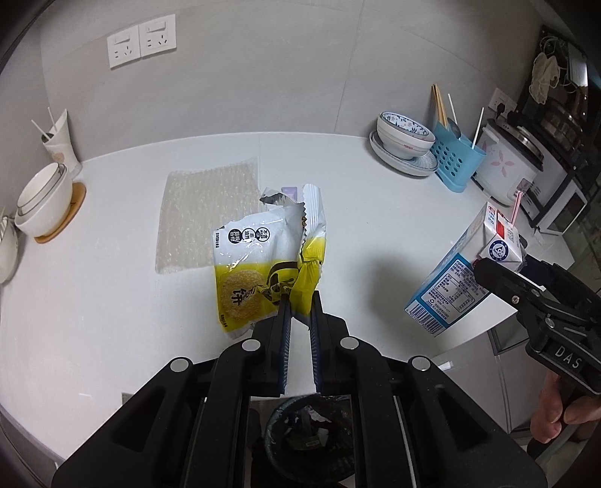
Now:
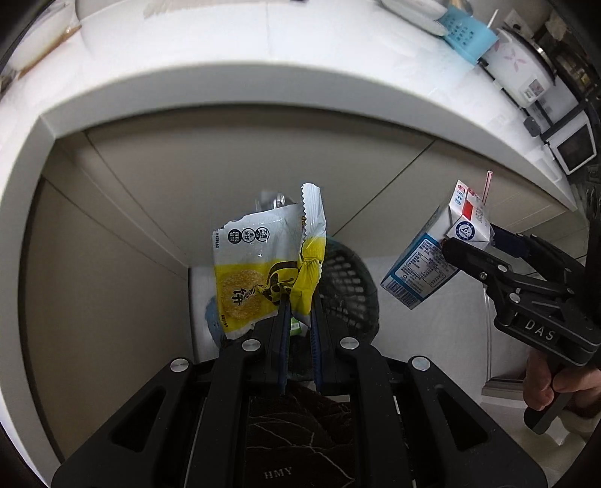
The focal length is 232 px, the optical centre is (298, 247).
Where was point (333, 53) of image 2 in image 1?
hidden
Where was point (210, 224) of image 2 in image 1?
hidden
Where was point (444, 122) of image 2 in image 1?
hidden
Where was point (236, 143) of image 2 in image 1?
hidden
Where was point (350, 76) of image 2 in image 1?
hidden
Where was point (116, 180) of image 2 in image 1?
hidden
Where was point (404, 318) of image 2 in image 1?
hidden
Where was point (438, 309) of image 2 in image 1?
hidden
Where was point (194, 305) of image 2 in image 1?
hidden
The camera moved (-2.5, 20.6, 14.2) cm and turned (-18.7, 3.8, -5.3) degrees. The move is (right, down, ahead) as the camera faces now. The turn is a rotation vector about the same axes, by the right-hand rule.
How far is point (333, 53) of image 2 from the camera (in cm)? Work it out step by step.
In image 1: hidden, so can't triangulate
Depth ≈ 12.5 cm
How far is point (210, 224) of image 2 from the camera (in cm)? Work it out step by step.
In image 1: hidden, so can't triangulate
Depth ≈ 40.8 cm
